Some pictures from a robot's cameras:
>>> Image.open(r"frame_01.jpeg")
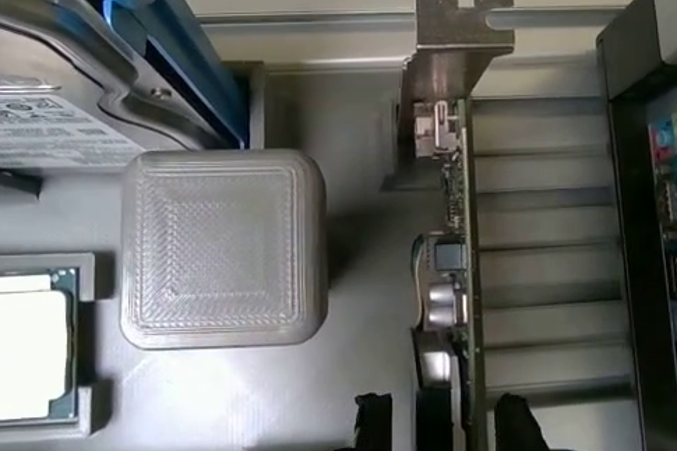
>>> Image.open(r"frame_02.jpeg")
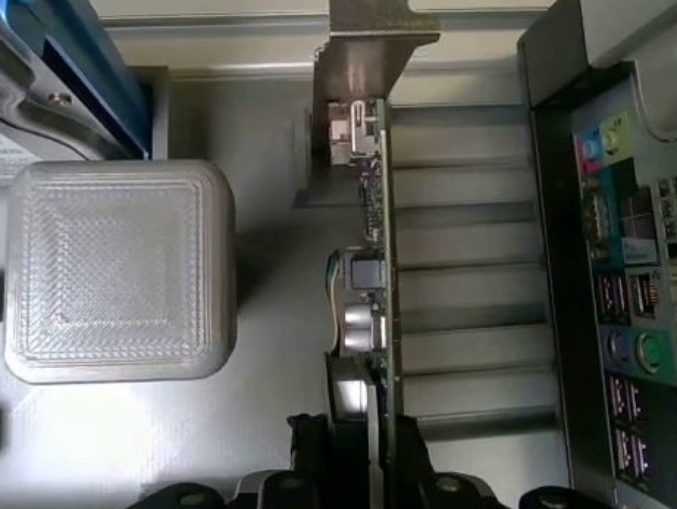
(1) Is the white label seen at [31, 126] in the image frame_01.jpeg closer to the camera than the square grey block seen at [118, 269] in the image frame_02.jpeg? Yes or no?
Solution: No.
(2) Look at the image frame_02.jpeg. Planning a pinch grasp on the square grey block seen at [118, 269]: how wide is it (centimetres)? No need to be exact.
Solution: 3
